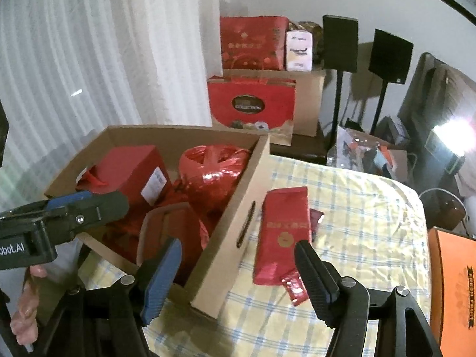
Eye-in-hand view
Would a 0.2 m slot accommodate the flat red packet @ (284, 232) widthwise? yes
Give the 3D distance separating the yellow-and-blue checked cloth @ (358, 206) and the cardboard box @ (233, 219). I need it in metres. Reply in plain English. My estimate is 0.25 m.
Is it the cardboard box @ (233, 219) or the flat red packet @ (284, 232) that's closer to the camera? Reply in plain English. The closer one is the cardboard box.
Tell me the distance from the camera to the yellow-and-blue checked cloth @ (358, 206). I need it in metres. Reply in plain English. It's roughly 0.31 m from the lens.
